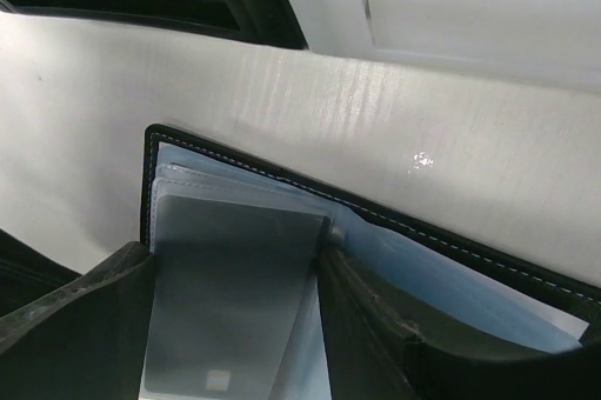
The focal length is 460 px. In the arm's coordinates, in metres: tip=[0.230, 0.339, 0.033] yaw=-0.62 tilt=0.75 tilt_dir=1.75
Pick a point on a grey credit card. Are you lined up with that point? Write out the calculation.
Grey credit card: at (233, 261)
Where the gripper would land if lowered vertically: (237, 254)
Error right in the picture ≈ -0.002 m
Error up in the picture ≈ -0.004 m
Picture right, in the arm's axes = (cos(yaw), sin(yaw)) = (cos(-0.62), sin(-0.62)) = (0.814, -0.581)
Picture up, in the arm's axes = (-sin(yaw), cos(yaw)) = (0.581, 0.814)
Move = error right · picture right + error up · picture up = -0.002 · (0.814, -0.581) + (-0.004) · (0.581, 0.814) = (-0.004, -0.002) m
Goal = tip + move = (0.230, 0.339) + (-0.004, -0.002) = (0.226, 0.337) m
Length of the move = √((-0.004)² + (-0.002)²) = 0.004 m
Lined up (within 0.02 m)? 0.004 < 0.02, so yes
